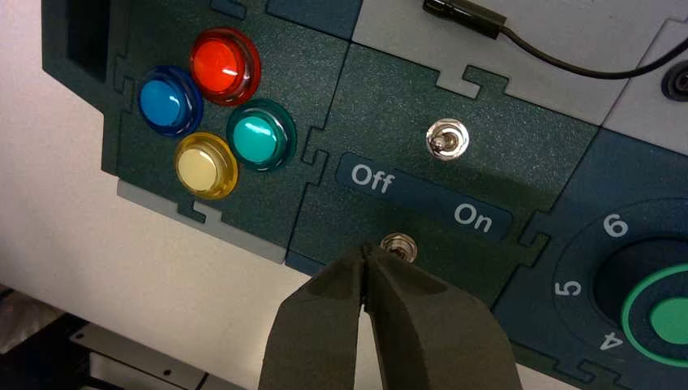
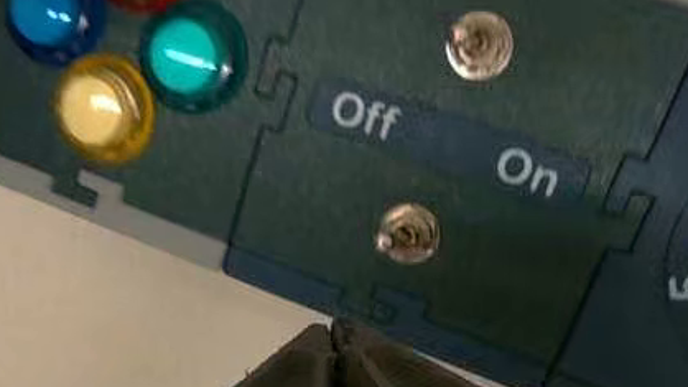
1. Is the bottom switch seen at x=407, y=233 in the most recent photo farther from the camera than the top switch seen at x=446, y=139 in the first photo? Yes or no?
Yes.
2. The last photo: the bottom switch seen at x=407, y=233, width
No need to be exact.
~2 centimeters.
